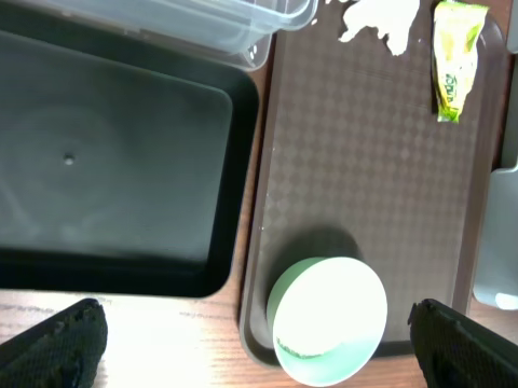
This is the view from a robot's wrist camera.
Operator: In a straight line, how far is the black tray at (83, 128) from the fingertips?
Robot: around 9.4 inches
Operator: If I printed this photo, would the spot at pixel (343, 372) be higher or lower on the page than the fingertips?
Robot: lower
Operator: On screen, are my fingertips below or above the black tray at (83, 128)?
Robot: below
